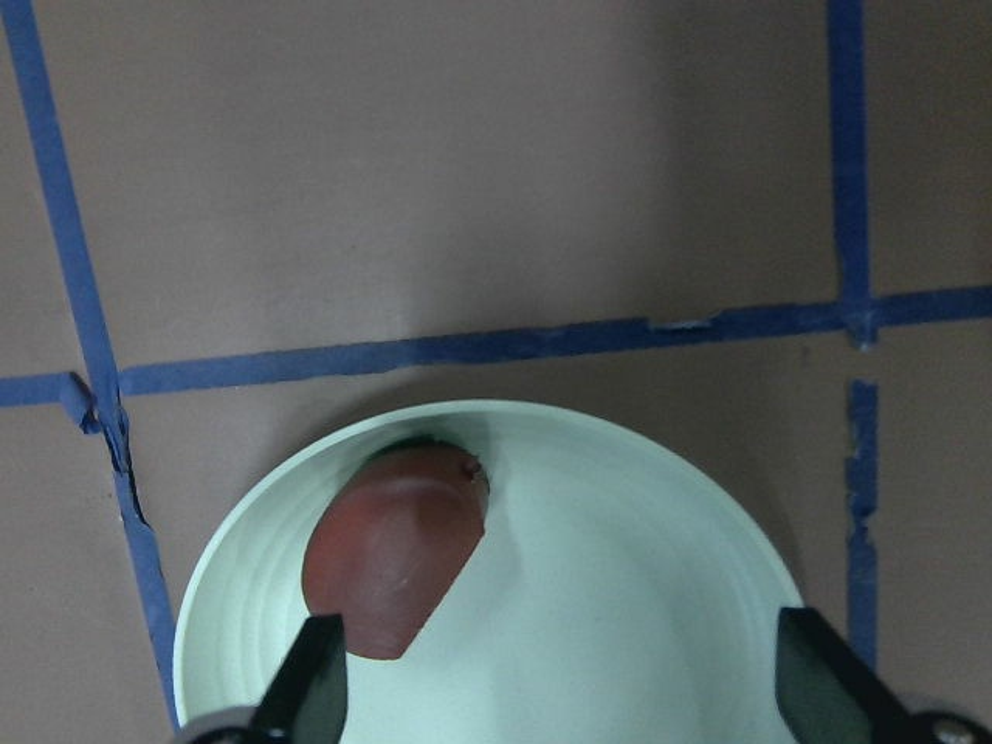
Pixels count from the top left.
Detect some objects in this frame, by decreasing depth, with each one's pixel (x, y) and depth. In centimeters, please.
- light green plate: [613, 592], 23.6 cm
- red toy fruit: [394, 540], 19.3 cm

